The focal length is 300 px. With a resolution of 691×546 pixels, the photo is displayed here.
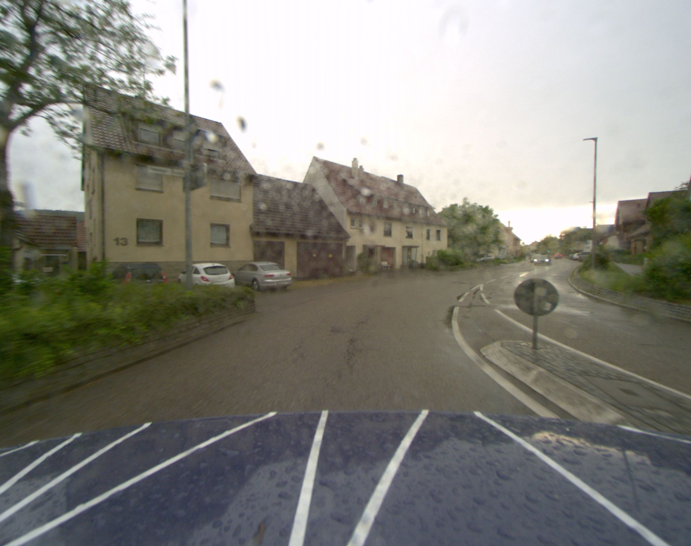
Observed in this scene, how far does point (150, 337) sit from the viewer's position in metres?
4.68

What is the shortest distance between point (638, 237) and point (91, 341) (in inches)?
2454

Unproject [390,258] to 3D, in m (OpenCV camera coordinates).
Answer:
(4.37, -1.49, 29.99)

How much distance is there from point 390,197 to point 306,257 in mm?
13358

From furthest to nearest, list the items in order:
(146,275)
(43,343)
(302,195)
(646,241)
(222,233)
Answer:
(646,241), (302,195), (222,233), (146,275), (43,343)

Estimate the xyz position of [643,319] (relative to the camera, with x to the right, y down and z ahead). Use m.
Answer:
(9.59, 1.47, 10.33)

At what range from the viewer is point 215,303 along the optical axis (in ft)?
21.4

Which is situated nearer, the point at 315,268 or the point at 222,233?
the point at 222,233

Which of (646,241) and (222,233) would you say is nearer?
(222,233)

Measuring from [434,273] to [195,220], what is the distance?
20.8 meters

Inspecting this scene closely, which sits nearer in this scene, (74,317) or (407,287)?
(74,317)

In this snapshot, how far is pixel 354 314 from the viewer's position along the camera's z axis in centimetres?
894

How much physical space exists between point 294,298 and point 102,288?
23.3 feet

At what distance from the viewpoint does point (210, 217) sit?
17.0 meters

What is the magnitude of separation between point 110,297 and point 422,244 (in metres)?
31.1

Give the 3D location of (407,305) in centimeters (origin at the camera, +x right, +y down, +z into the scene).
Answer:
(221, 115, 1095)

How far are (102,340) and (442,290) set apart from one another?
14.5 metres

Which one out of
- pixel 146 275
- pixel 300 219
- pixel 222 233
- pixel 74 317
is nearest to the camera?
pixel 74 317

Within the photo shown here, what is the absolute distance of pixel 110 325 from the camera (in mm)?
4322

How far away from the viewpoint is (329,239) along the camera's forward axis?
933 inches

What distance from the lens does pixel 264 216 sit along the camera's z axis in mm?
20380

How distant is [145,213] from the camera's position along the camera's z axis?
1459cm

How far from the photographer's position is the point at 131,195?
14127 millimetres
